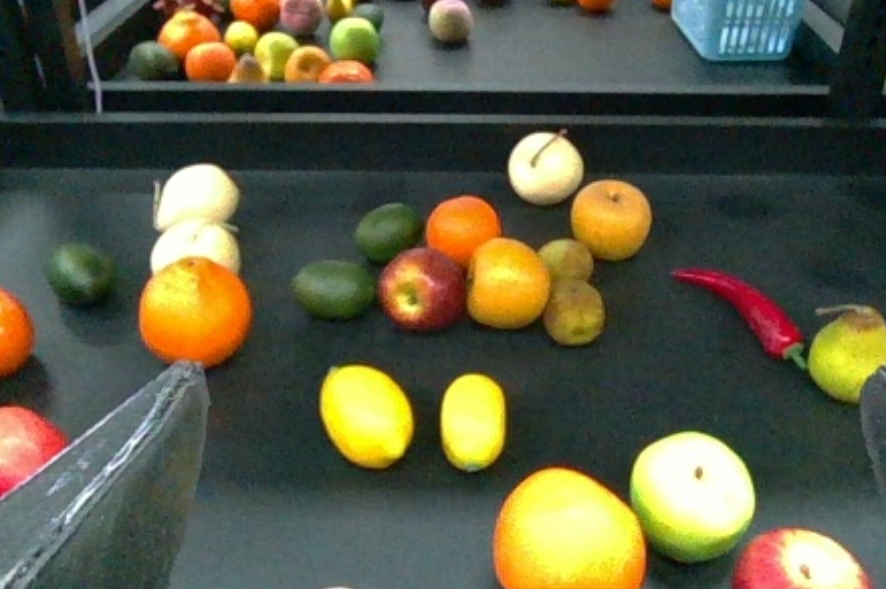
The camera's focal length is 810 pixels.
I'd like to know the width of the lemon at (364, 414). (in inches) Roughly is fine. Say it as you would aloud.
three inches

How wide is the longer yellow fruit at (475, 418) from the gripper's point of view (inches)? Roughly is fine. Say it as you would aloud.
two inches

